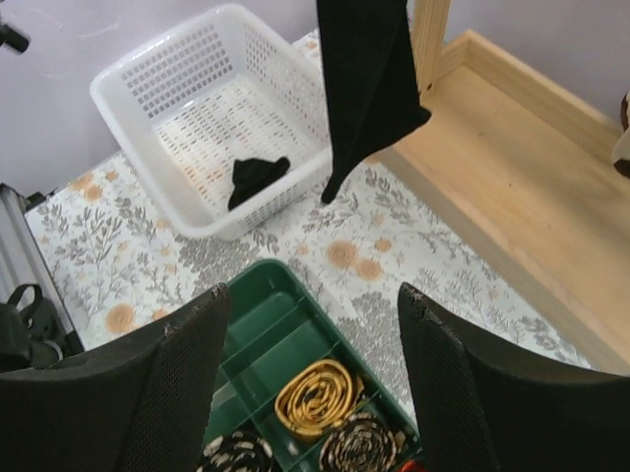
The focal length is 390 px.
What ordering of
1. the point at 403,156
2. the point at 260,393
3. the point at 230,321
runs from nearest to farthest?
the point at 260,393, the point at 230,321, the point at 403,156

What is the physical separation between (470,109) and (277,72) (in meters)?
0.294

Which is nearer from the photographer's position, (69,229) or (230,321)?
(230,321)

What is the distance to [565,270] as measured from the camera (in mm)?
465

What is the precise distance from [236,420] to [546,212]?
455 millimetres

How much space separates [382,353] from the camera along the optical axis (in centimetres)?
45.4

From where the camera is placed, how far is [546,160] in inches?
20.95

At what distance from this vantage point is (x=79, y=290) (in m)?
0.541

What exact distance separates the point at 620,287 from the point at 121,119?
2.208ft

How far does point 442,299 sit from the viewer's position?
474mm

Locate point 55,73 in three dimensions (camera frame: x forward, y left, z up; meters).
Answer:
(0.560, 0.371, 0.232)

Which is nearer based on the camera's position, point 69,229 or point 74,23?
point 74,23

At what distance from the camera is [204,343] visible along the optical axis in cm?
11.5

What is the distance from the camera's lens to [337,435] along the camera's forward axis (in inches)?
14.20

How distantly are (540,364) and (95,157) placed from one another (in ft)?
2.512

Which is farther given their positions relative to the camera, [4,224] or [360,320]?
[4,224]

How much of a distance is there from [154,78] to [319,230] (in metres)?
0.360

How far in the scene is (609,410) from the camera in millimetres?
45

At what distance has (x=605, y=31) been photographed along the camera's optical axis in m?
0.480

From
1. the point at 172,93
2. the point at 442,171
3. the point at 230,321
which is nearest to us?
the point at 230,321

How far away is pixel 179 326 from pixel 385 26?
14.0 centimetres

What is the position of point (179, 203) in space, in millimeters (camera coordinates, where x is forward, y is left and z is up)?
(489, 168, 40)

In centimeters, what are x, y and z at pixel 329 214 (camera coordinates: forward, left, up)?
(54.4, -1.9, 2.9)
